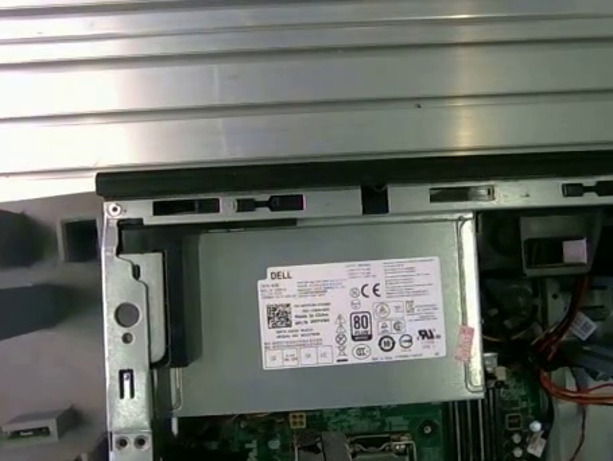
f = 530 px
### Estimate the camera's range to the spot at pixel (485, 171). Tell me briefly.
The camera is 22.0 cm from the spot at pixel (485, 171).

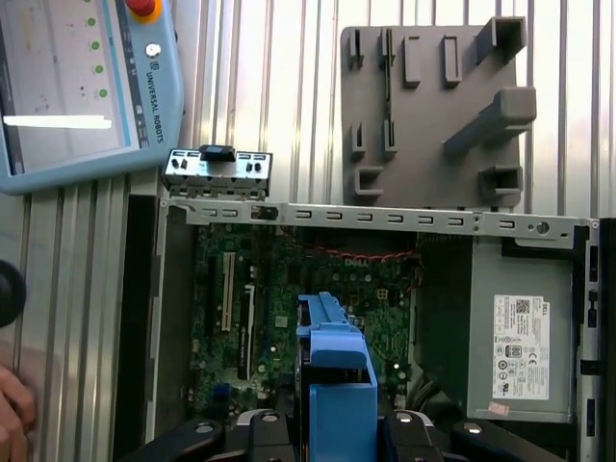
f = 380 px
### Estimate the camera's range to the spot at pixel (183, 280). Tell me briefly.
The camera is 36.4 cm from the spot at pixel (183, 280).

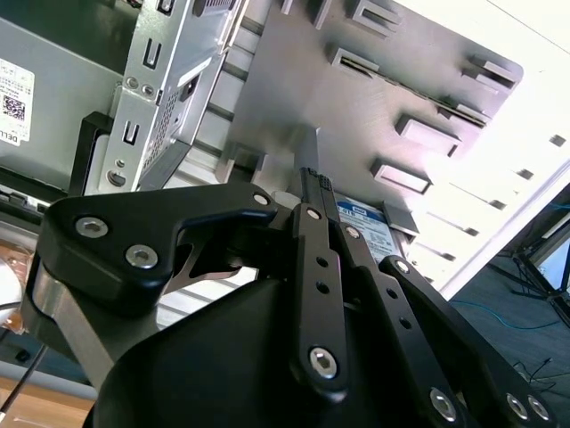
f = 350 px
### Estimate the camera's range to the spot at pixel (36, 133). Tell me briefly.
The camera is 17.8 cm from the spot at pixel (36, 133).

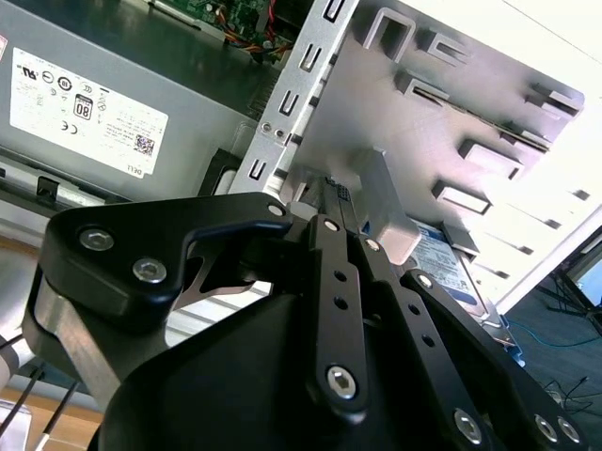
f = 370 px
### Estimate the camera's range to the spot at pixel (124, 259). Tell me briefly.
The camera is 7.5 cm from the spot at pixel (124, 259).

